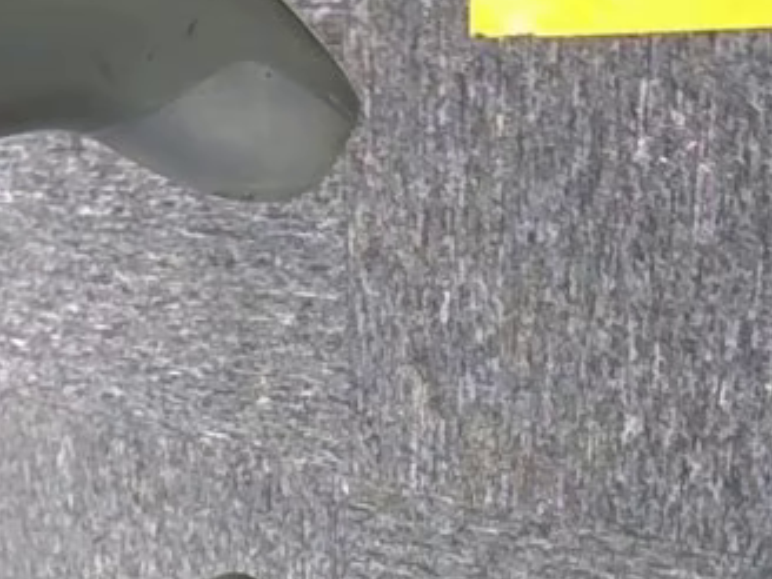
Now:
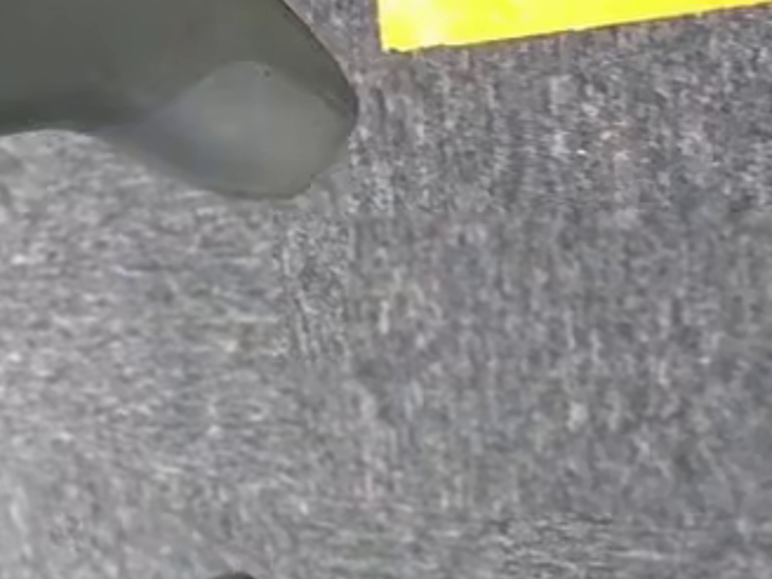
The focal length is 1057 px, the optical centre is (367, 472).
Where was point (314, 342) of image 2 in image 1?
[371, 324]
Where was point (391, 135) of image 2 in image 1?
[470, 123]
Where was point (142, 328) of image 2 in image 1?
[201, 291]
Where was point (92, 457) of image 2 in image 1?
[141, 415]
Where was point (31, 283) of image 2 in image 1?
[95, 236]
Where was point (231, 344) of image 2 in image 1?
[288, 317]
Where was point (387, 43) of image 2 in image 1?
[475, 28]
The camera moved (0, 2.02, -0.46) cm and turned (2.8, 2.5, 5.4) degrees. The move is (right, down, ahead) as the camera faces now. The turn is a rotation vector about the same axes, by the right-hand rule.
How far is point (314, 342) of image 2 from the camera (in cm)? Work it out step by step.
Match in image 1: (371, 324)
Lens distortion: small
With the camera's turn undone = (371, 324) rotated by (-2.8, -2.5, -5.4) degrees = (314, 379)
Shift in y = 379 - 342 = 37 px
Pixels from centre = 379 - 472 = -93 px
Depth = (focal length * move down - pixels from centre * move ahead) / shift = (1057 * 2.02 - (-93) * (-0.46)) / 37 = (2135.14 - 42.78) / 37 = 2092.36 / 37 = 56.6 cm
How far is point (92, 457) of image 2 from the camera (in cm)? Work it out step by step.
Match in image 1: (141, 415)
Lens distortion: small
With the camera's turn undone = (141, 415) rotated by (-2.8, -2.5, -5.4) degrees = (91, 490)
Shift in y = 490 - 457 = 33 px
Pixels from centre = 490 - 472 = 18 px
Depth = (focal length * move down - pixels from centre * move ahead) / shift = (1057 * 2.02 - 18 * (-0.46)) / 33 = (2135.14 - (-8.28)) / 33 = 2143.42 / 33 = 65.0 cm
